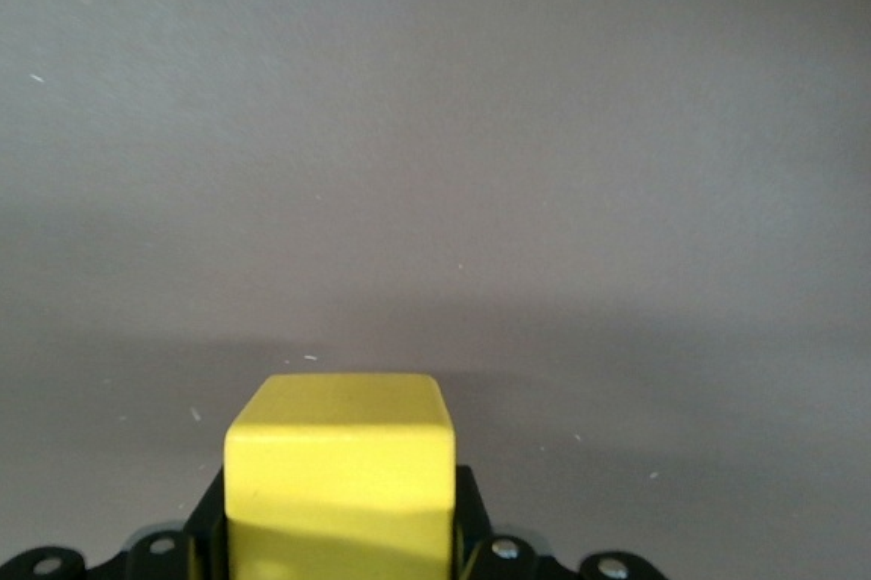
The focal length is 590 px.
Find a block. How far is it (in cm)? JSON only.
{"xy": [341, 503], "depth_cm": 13.2}
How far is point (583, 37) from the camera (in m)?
0.217
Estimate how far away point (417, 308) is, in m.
0.233
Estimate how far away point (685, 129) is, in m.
0.222
